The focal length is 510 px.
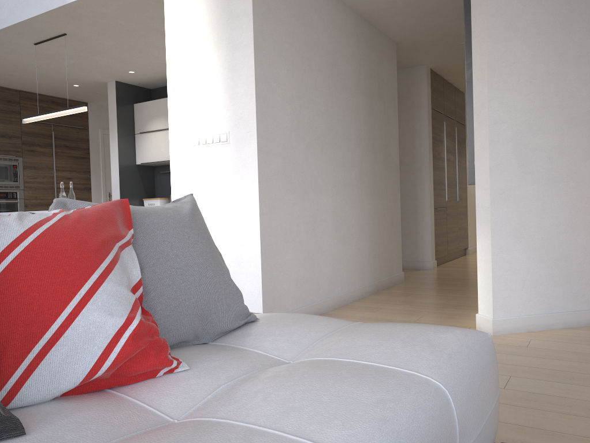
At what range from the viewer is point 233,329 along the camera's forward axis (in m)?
1.54

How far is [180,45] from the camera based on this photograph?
3.50 m

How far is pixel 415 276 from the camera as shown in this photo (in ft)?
18.7

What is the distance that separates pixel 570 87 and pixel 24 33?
4578 millimetres

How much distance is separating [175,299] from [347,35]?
357 cm

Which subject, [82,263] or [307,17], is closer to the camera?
[82,263]

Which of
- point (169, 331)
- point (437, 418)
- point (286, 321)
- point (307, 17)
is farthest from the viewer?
point (307, 17)

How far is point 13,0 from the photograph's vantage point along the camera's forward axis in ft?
14.8

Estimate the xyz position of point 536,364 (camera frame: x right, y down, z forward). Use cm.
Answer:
(117, 69, 249)

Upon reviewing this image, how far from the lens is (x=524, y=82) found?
3.10m

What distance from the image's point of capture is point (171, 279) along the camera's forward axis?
1.34 meters

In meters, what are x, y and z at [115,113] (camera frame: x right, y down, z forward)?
(-2.28, -1.37, 6.52)

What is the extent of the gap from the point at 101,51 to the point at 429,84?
12.5 ft

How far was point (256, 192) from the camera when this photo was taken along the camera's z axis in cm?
321

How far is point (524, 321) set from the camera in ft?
10.2

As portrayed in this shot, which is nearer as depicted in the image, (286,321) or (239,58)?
(286,321)

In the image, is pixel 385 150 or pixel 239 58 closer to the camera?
pixel 239 58

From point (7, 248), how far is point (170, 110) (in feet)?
8.83

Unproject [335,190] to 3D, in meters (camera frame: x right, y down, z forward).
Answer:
(0.32, -0.25, 4.10)

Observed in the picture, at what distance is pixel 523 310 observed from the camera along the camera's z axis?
3127 mm

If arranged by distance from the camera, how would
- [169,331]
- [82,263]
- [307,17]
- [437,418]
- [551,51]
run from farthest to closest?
[307,17] → [551,51] → [169,331] → [82,263] → [437,418]

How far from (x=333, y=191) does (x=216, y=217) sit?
1085 millimetres

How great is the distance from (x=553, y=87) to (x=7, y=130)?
6405 millimetres
